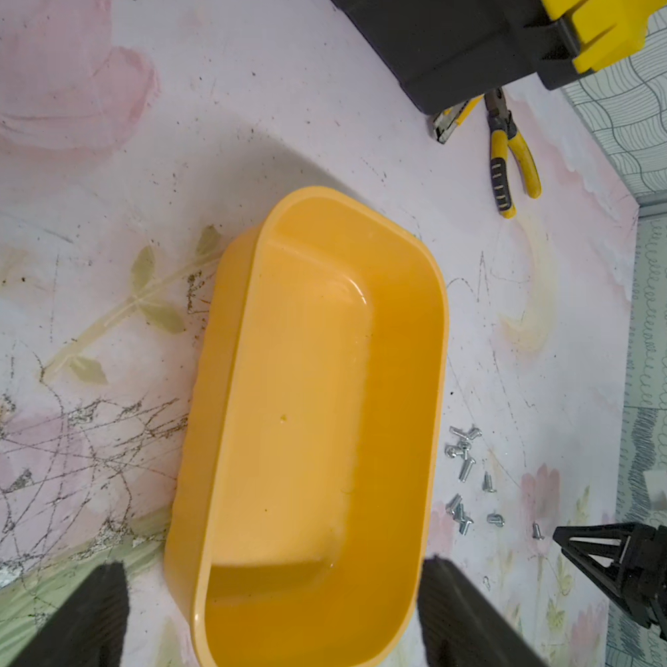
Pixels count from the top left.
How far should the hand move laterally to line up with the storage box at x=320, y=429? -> The left-right offset of the storage box at x=320, y=429 with respect to the end effector is 3.3 centimetres right.
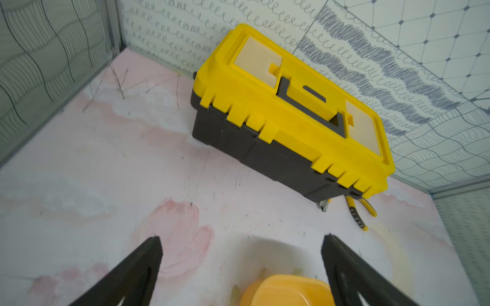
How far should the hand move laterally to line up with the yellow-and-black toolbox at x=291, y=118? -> The left-right offset of the yellow-and-black toolbox at x=291, y=118 with respect to the end effector is 6.9 centimetres right.
